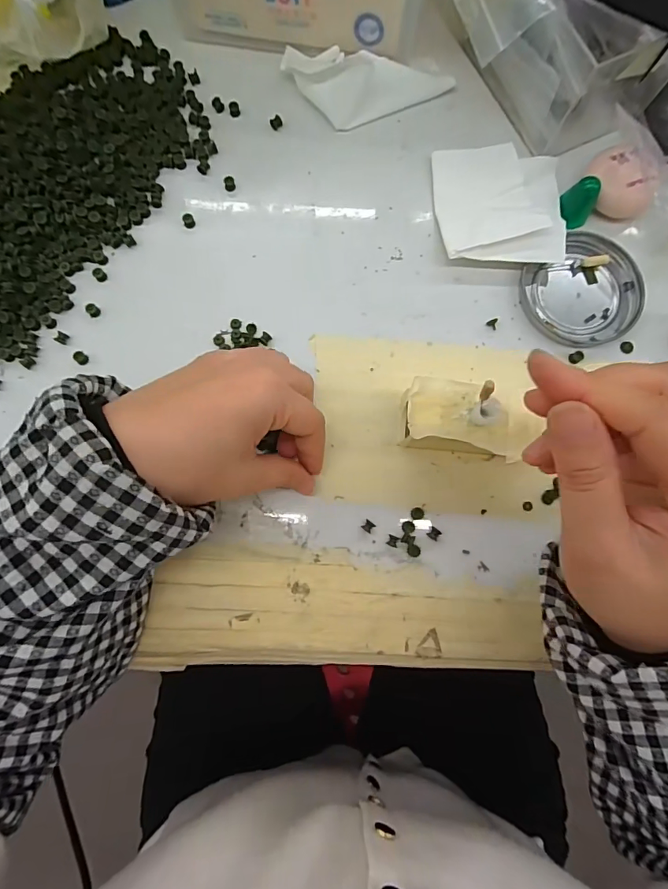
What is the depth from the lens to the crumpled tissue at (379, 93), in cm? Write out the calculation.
Edge pixels: (281, 60), (454, 87)
True size parallel to the image plane ≈ 12.5 cm
Size in the image = √((454 - 281)² + (87 - 60)²) = 175 px
Focal length ≈ 440 px
Depth = focal length × true size / size in the image = 440 × 12.5 / 175 = 31.4 cm
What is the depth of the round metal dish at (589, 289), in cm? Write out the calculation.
Edge pixels: (518, 289), (645, 289)
True size parallel to the image plane ≈ 8.6 cm
Size in the image = 645 - 518 = 127 px
Depth = focal length × true size / size in the image = 440 × 8.6 / 127 = 29.8 cm
